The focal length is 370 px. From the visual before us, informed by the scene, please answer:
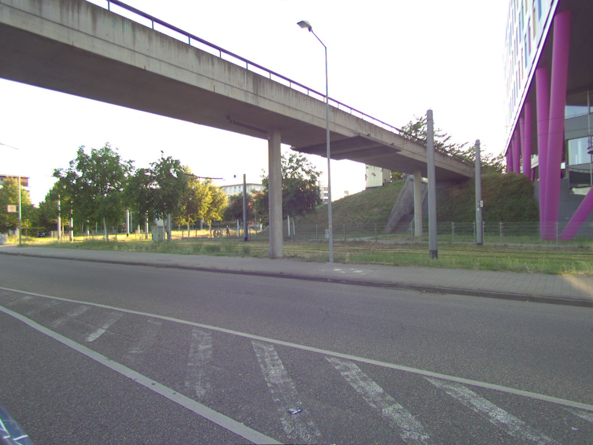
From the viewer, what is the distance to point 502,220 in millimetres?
31825

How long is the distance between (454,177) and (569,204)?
10230 millimetres

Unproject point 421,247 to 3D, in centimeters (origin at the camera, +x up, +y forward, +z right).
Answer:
(-155, 2352, 786)

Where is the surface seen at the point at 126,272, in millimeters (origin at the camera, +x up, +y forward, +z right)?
(-1748, 13090, -6091)

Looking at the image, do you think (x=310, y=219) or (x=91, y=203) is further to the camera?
(x=310, y=219)

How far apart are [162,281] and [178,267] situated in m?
3.54

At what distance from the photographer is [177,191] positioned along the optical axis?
23.3 metres

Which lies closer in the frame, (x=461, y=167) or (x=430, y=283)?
(x=430, y=283)

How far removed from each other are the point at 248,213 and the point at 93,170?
17.0 metres

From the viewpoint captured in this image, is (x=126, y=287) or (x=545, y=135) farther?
(x=545, y=135)

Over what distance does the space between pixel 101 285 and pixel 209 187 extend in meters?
46.1

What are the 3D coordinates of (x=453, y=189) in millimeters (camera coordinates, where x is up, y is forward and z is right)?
(3327, 38758, 16177)

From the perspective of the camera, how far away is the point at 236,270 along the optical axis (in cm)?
1290

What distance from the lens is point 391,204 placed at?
136 ft

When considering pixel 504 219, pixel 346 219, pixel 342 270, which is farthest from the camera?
pixel 346 219

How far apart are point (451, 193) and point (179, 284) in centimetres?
3431

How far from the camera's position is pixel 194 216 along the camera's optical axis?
5556 cm

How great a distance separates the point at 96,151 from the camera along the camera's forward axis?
88.5ft

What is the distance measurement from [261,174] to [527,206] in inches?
942

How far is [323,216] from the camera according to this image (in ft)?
147

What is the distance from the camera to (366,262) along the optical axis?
1403 cm

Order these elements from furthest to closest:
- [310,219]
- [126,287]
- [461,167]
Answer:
[310,219] > [461,167] > [126,287]

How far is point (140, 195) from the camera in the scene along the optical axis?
23.2 metres
